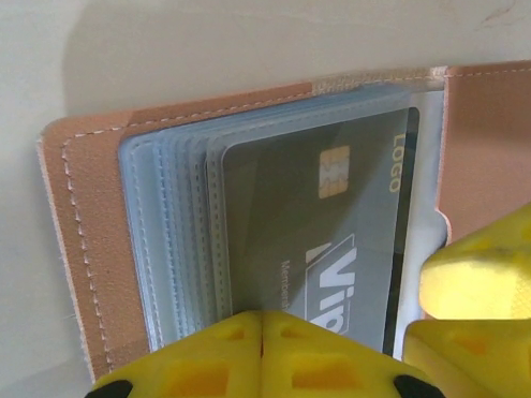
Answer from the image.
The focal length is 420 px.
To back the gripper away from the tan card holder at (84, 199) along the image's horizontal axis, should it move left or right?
right
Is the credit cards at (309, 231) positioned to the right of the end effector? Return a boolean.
true
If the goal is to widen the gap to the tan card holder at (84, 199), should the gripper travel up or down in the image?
down
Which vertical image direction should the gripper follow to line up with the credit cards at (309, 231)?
up
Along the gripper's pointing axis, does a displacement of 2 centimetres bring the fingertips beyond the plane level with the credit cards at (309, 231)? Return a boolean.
true
